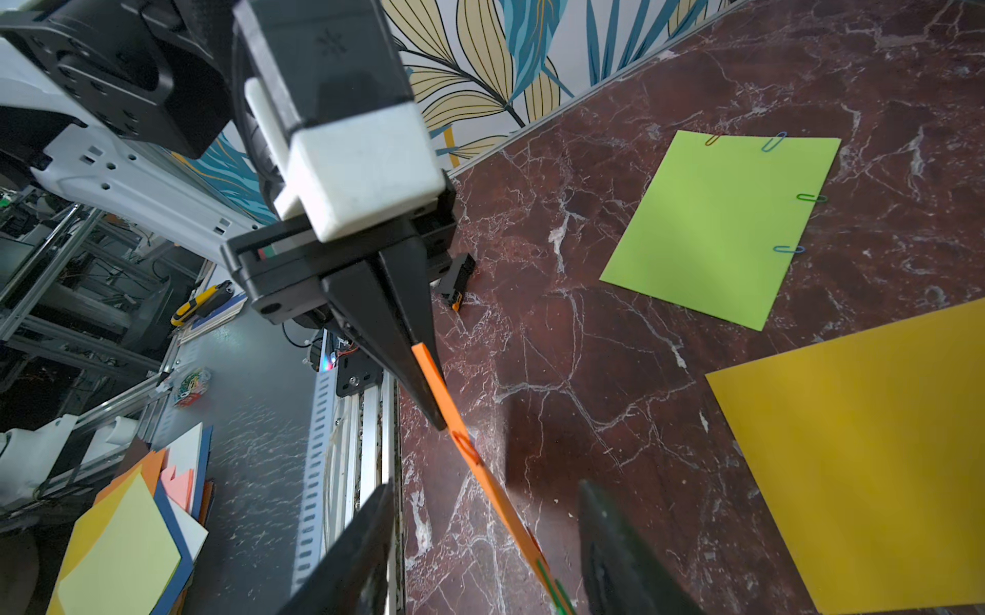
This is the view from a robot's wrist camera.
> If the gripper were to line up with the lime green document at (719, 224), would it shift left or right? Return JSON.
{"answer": "right"}
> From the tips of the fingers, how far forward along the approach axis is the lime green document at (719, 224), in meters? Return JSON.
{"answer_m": 0.287}
